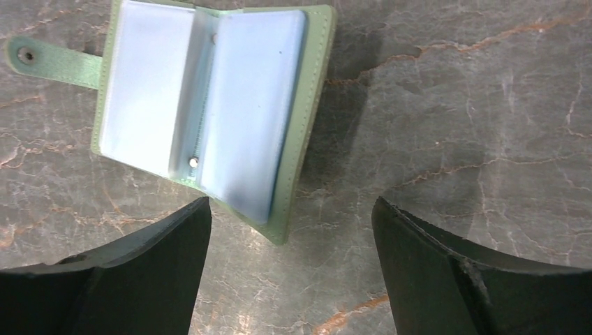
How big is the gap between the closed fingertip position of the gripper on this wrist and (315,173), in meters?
0.024

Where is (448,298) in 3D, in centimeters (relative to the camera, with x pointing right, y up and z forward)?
(3.9, -3.3, 7.6)

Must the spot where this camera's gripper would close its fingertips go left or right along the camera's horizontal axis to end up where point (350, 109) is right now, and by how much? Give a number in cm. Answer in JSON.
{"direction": "right", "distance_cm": 3.0}

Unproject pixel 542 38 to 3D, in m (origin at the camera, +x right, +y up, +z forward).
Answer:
(0.106, 0.056, 0.128)

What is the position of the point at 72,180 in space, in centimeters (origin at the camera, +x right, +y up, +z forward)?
(-16.2, -0.9, 21.8)

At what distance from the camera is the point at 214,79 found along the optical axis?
0.525 ft

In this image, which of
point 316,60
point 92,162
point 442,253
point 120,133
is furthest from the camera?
point 92,162

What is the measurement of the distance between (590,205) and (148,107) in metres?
0.223

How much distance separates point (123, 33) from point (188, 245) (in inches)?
5.50

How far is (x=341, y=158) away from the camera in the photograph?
0.522ft

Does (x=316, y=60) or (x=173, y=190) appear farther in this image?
(x=173, y=190)

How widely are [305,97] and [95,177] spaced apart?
17.2cm

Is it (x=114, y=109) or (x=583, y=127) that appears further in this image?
(x=114, y=109)

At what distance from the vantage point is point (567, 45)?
12.6 centimetres

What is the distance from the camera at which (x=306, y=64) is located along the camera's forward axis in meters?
0.126

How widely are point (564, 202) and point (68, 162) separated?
0.974 ft

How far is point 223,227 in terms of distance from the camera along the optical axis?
185 mm

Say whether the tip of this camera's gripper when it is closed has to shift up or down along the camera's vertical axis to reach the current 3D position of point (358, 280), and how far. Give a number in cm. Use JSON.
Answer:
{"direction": "down", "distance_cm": 4.4}

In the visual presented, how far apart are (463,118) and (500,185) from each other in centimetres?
3.6

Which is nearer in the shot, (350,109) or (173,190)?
(350,109)

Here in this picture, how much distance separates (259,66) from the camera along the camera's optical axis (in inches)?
5.44

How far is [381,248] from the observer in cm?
13.3

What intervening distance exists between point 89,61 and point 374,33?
180mm

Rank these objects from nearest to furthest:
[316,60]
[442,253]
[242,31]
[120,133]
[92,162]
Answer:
[442,253] < [316,60] < [242,31] < [120,133] < [92,162]

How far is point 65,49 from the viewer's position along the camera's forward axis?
189 mm

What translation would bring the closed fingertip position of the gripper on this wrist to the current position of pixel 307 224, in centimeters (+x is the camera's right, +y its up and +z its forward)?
(0.9, -1.4, 1.9)

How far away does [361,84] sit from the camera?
0.498ft
